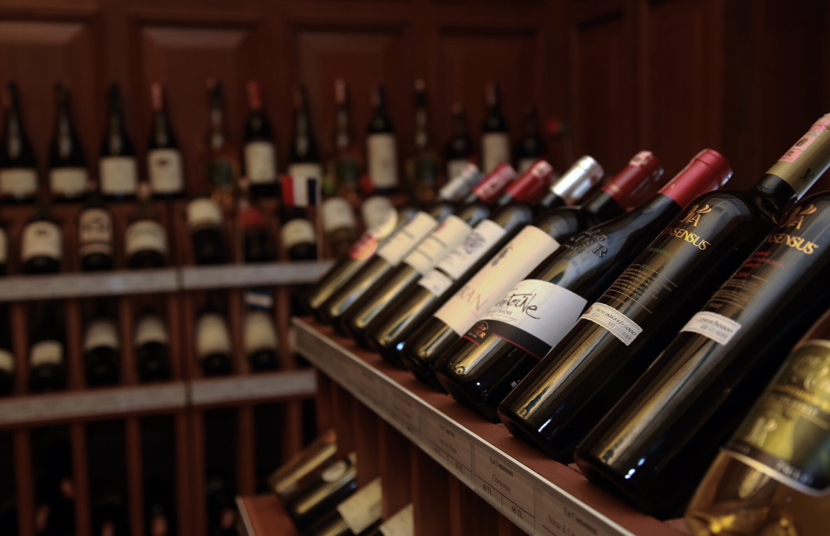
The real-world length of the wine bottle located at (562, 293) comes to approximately 280 mm.
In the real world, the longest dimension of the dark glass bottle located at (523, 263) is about 275 mm.
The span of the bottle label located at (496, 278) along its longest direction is 114 mm.
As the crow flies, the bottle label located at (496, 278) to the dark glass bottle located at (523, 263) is 26 mm.
